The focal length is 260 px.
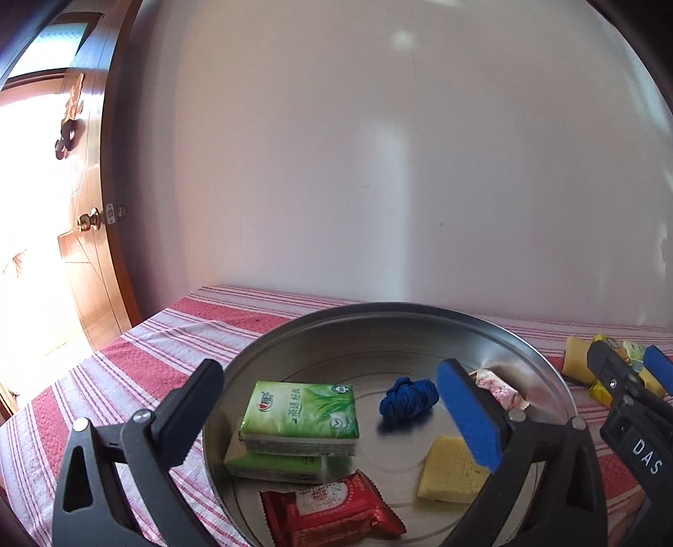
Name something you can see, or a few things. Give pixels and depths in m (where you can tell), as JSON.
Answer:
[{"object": "round metal tin", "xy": [543, 370], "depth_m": 0.146}, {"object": "yellow sponge", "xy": [450, 471], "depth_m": 0.119}, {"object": "red snack packet", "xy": [332, 511]}, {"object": "blue cloth knot", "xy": [406, 398], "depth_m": 0.183}, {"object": "pink packet", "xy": [503, 391], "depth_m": 0.172}]

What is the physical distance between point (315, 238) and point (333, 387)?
291mm

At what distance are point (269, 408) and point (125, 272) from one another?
0.648 m

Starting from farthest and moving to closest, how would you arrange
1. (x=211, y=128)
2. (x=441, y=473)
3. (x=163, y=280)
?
(x=163, y=280) > (x=211, y=128) > (x=441, y=473)

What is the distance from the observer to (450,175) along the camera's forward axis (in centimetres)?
30.8

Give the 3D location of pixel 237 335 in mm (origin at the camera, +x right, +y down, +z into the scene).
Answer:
(-125, 67, 327)

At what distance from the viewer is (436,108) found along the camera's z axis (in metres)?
0.276

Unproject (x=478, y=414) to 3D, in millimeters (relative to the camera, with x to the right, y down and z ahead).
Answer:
(49, 42, 68)

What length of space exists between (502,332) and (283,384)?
0.193 m

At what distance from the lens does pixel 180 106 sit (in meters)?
0.404

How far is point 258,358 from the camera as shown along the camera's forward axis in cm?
20.7

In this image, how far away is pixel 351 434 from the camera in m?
0.128

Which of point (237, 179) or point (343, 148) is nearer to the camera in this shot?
point (343, 148)

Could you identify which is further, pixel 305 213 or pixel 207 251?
pixel 207 251

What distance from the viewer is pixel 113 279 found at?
1.657ft

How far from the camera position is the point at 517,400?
16.2 centimetres

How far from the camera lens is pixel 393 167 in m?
0.332

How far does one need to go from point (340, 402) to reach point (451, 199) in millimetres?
305
